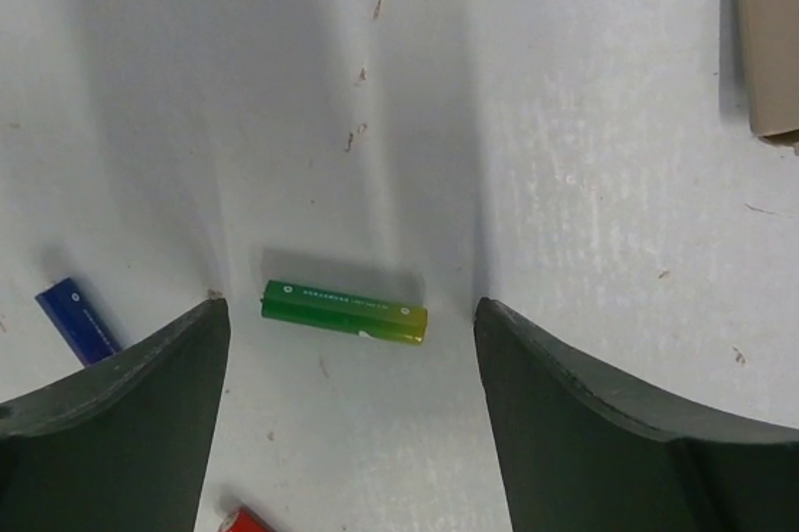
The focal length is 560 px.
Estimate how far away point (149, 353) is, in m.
0.106
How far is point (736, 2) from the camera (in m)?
0.125
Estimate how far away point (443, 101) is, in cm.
13.6
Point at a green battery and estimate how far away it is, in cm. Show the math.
Position in the image: (363, 317)
Opposite edges: (263, 297), (425, 328)
Span in the image = √((425 - 263)² + (328 - 297)²) = 165 px
Actual span ≈ 4.3 cm
Distance = focal length × actual span / span in the image = 560 × 4.3 / 165 = 14.6 cm
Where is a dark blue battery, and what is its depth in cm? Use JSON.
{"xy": [63, 303], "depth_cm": 15.0}
